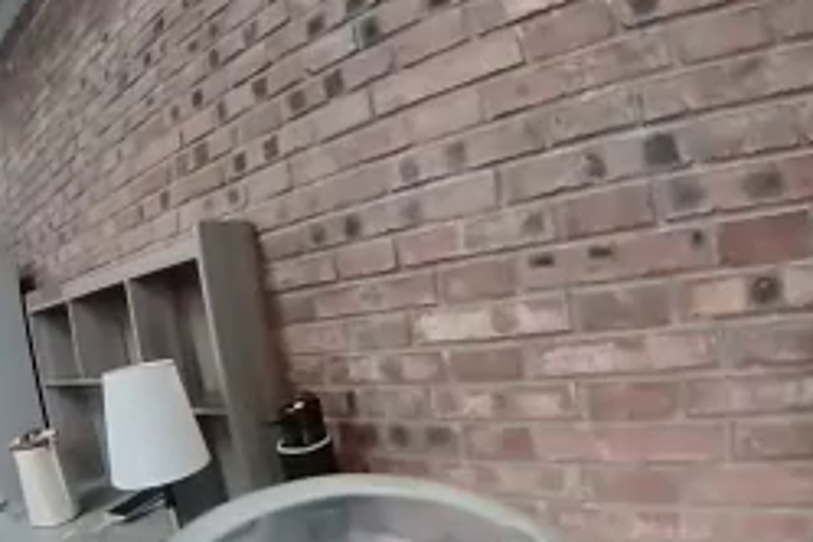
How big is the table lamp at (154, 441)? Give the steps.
Actual span ~ 18.5 cm
Endpoints: (143, 362), (161, 485)
Apparent span = sqrt((161 - 143)**2 + (485 - 362)**2) = 124 px
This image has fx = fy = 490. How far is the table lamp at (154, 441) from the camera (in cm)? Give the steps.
Distance from the camera = focal length * actual span / apparent span = 490 * 18.5 / 124 = 73.1 cm
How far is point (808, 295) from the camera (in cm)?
43.1
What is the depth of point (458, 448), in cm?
72.3
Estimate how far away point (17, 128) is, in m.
1.686
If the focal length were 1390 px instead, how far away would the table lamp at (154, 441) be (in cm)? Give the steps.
Distance from the camera = focal length * actual span / apparent span = 1390 * 18.5 / 124 = 207.4 cm
